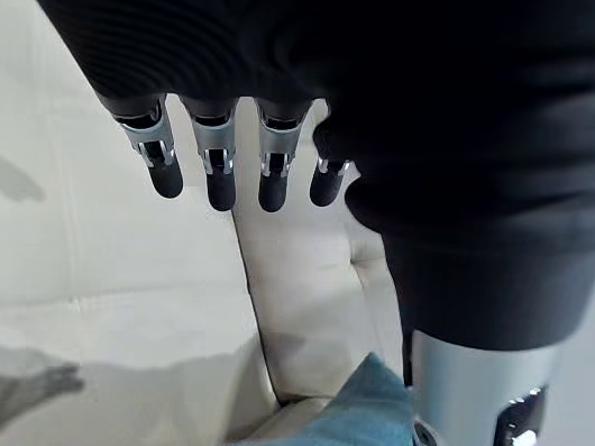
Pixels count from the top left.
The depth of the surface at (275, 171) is 175 millimeters.
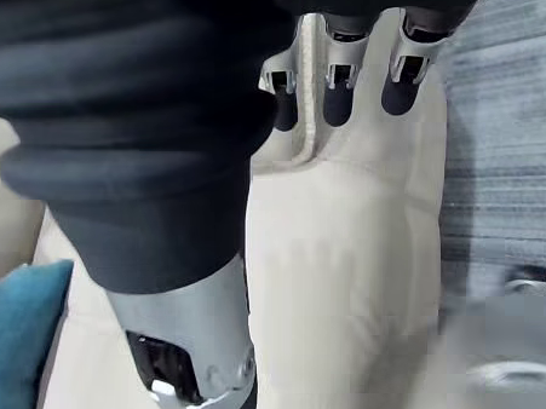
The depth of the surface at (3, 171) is 56 millimeters.
